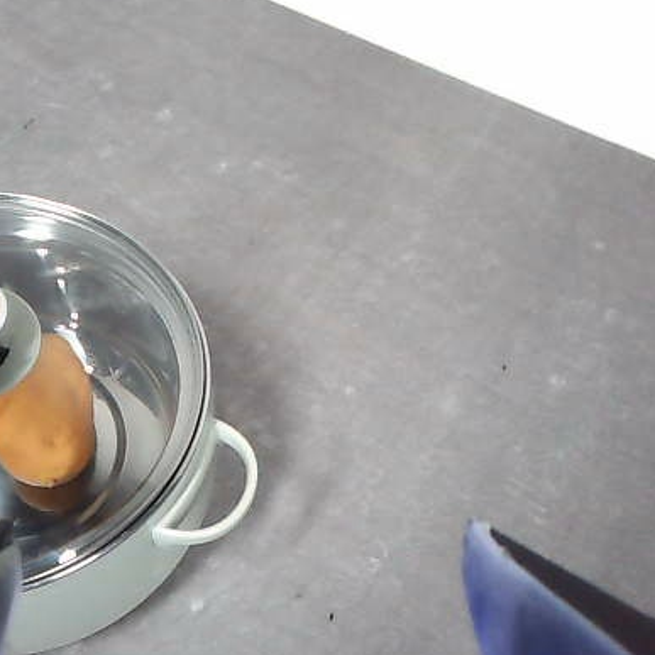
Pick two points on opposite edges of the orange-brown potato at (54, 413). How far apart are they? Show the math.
Real size ≈ 7.1 cm
Edges: (7, 471), (87, 374)
Size in the image = √((87 - 7)² + (471 - 374)²) = 126 px
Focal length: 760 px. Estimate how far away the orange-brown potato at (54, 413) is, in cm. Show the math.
Depth = focal length · real size / size in the image = 760 · 7.1 / 126 = 42.8 cm
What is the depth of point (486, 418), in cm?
56.4
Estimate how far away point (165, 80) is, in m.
0.720
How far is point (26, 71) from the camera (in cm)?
71.5
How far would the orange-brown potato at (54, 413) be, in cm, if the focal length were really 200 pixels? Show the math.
Depth = focal length · real size / size in the image = 200 · 7.1 / 126 = 11.3 cm
